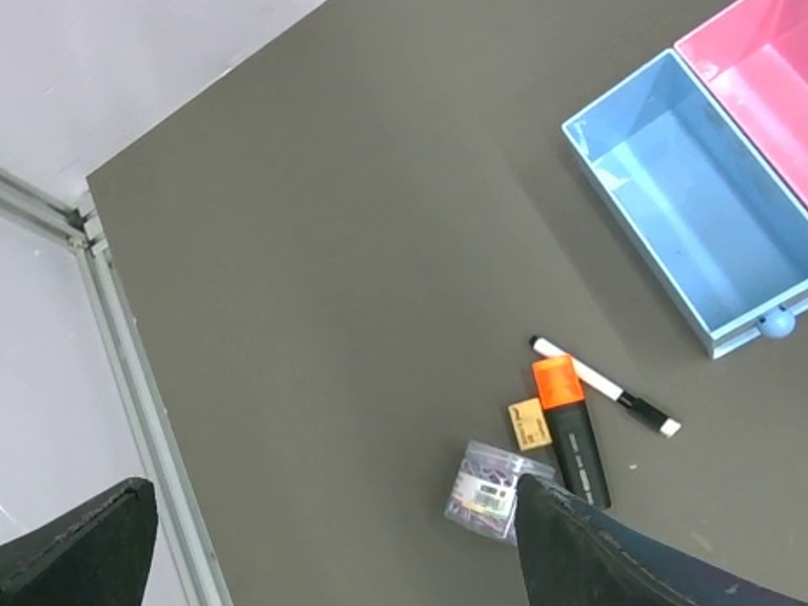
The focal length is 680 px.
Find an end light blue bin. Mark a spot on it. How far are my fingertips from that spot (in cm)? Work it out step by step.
Where the fingertips would meet: pixel (331, 492), depth ≈ 14.9 cm
End light blue bin: pixel (730, 242), depth ≈ 44.1 cm
Ahead = object depth - fingertip depth = 44.1 - 14.9 = 29.2 cm
Right of the fingertips ≈ 26.3 cm
Down from the fingertips ≈ -12.5 cm
Distance = sqrt(ahead^2 + right^2 + down^2) = sqrt(29.2^2 + 26.3^2 + (-12.5)^2) = 41.2 cm
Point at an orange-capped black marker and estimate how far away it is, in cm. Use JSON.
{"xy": [556, 378], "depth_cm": 45.3}
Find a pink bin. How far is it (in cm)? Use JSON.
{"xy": [784, 60], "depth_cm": 44.4}
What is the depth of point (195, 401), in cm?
58.7
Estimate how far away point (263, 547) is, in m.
0.541
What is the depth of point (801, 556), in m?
0.404
